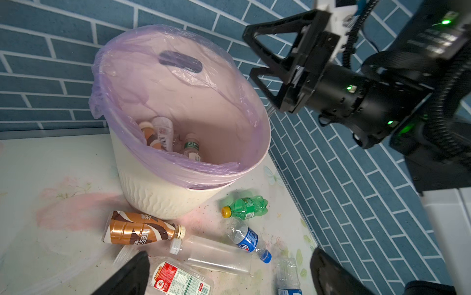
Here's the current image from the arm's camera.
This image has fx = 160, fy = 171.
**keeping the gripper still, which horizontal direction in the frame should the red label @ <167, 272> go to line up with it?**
right

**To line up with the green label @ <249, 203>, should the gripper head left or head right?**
right

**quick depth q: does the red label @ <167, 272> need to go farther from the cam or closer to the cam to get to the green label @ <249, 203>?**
farther

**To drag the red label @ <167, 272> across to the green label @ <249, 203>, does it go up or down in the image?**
up

